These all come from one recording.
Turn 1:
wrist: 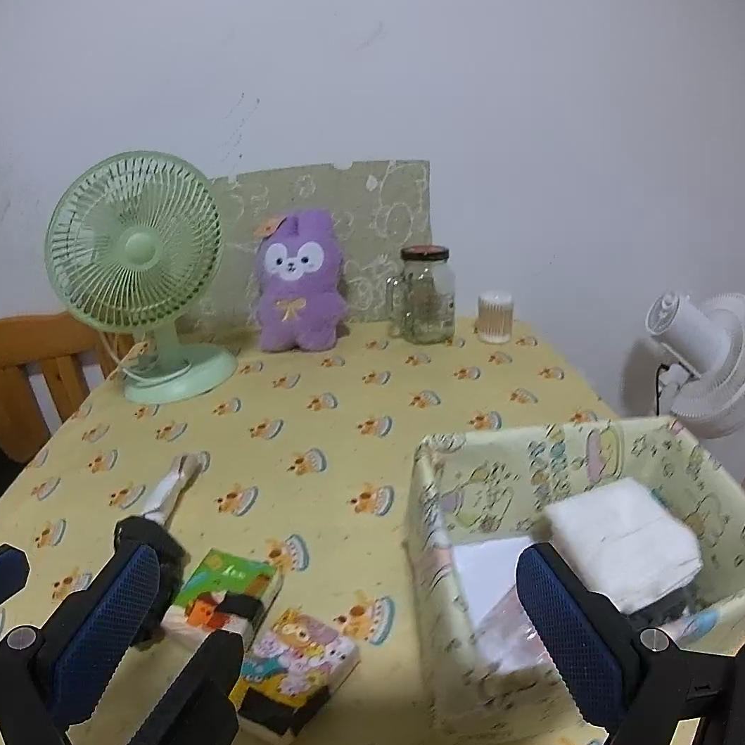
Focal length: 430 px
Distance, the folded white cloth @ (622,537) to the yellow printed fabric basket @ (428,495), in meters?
0.119m.
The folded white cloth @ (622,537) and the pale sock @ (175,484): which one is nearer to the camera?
The folded white cloth.
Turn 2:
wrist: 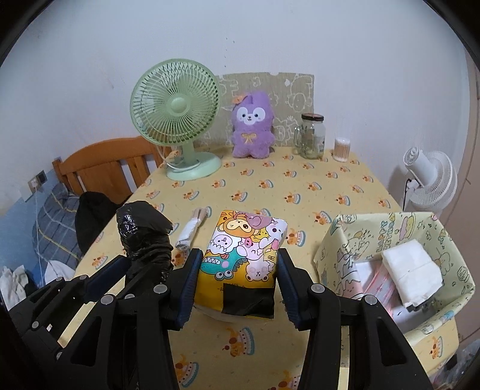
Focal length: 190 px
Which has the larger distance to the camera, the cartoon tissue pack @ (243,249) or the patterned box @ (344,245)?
The patterned box.
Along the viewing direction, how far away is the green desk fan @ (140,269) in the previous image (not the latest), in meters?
0.419m.
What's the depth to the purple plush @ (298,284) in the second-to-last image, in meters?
0.605m.
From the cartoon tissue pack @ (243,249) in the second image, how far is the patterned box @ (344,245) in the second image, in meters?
0.105m.
